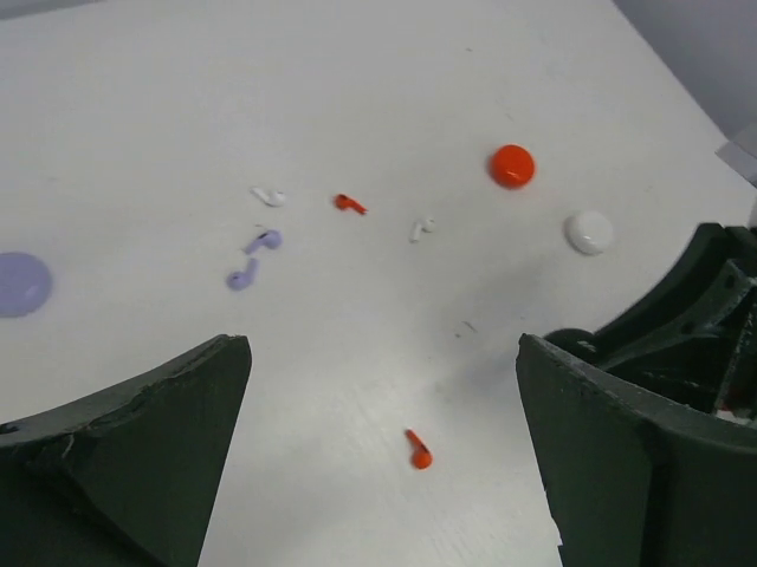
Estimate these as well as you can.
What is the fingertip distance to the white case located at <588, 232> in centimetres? 41.1 centimeters
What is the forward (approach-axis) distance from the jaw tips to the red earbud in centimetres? 6.2 centimeters
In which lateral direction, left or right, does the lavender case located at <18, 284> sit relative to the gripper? left
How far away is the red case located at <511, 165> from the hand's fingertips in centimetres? 39.6 centimeters
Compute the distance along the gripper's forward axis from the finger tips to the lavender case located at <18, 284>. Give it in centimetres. 13.5 centimeters
